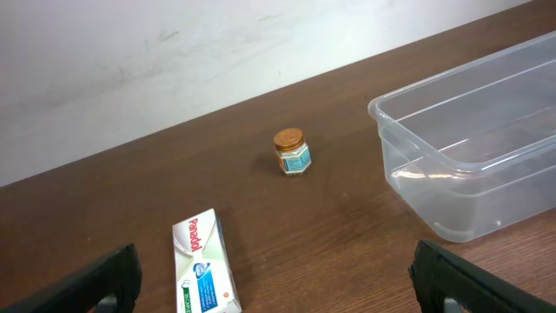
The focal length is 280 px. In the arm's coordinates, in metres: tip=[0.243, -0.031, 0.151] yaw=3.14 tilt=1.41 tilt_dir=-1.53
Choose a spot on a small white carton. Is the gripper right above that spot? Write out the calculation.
Small white carton: pixel (205, 287)
Going straight down, the gripper lands: below the picture
Gap right in the picture ≈ -0.100 m
Gap up in the picture ≈ 0.077 m
Picture right, in the arm's axes = (cos(yaw), sin(yaw)) = (cos(3.14), sin(3.14)) = (-1.000, 0.002)
Picture up, in the arm's axes = (-sin(yaw), cos(yaw)) = (-0.002, -1.000)
Move = gap right * picture right + gap up * picture up = -0.100 * (-1.000, 0.002) + 0.077 * (-0.002, -1.000) = (0.100, -0.077) m
Goal = tip + move = (0.243, -0.031) + (0.100, -0.077) = (0.343, -0.108) m
Distance to move = sqrt(0.100^2 + (-0.077)^2) = 0.126 m
Lined up (within 0.02 m)? 0.126 >= 0.02, so no
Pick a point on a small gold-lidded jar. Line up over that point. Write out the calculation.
Small gold-lidded jar: pixel (292, 149)
Going straight down, the gripper lands: below the picture
Gap right in the picture ≈ -0.012 m
Gap up in the picture ≈ 0.241 m
Picture right, in the arm's axes = (cos(yaw), sin(yaw)) = (cos(3.14), sin(3.14)) = (-1.000, 0.002)
Picture up, in the arm's axes = (-sin(yaw), cos(yaw)) = (-0.002, -1.000)
Move = gap right * picture right + gap up * picture up = -0.012 * (-1.000, 0.002) + 0.241 * (-0.002, -1.000) = (0.012, -0.241) m
Goal = tip + move = (0.243, -0.031) + (0.012, -0.241) = (0.255, -0.272) m
Distance to move = sqrt(0.012^2 + (-0.241)^2) = 0.241 m
Already lined up (within 0.02 m)? 0.241 >= 0.02, so no
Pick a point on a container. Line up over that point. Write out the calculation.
Container: pixel (467, 122)
Going straight down, the gripper lands: below the picture
Gap right in the picture ≈ 0.197 m
Gap up in the picture ≈ 0.234 m
Picture right, in the arm's axes = (cos(yaw), sin(yaw)) = (cos(3.14), sin(3.14)) = (-1.000, 0.002)
Picture up, in the arm's axes = (-sin(yaw), cos(yaw)) = (-0.002, -1.000)
Move = gap right * picture right + gap up * picture up = 0.197 * (-1.000, 0.002) + 0.234 * (-0.002, -1.000) = (-0.197, -0.234) m
Goal = tip + move = (0.243, -0.031) + (-0.197, -0.234) = (0.046, -0.265) m
Distance to move = sqrt((-0.197)^2 + (-0.234)^2) = 0.306 m
Already lined up (within 0.02 m)? 0.306 >= 0.02, so no
